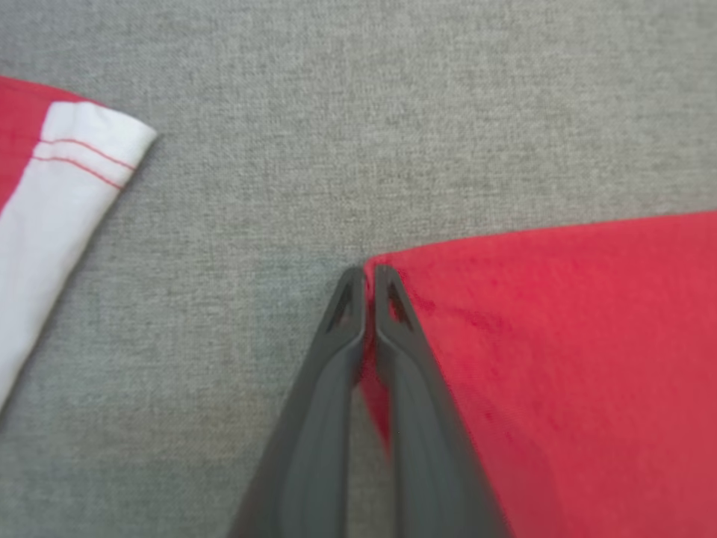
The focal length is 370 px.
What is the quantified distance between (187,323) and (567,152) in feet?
0.365

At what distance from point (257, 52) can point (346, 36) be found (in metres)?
0.025

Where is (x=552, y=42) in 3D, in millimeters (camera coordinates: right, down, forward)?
(54, -63, 97)

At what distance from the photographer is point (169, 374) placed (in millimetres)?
96

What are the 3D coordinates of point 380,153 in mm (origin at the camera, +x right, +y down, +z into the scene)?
(6, -31, 96)

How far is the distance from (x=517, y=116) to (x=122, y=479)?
0.144 metres

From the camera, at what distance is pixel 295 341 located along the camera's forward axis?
0.313ft

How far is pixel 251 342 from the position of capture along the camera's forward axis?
0.096 m

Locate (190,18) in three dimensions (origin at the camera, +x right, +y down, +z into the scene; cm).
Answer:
(-4.7, -7.1, 9.8)

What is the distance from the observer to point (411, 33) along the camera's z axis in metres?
0.097

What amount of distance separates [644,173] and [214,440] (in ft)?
0.443

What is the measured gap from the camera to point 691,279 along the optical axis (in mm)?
95

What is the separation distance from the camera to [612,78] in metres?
0.096

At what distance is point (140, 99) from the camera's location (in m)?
0.098

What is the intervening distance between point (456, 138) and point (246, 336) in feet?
0.251

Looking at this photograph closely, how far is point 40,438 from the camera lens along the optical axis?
0.316 feet

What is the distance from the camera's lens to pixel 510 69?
96 millimetres

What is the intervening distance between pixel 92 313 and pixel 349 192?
0.076 meters
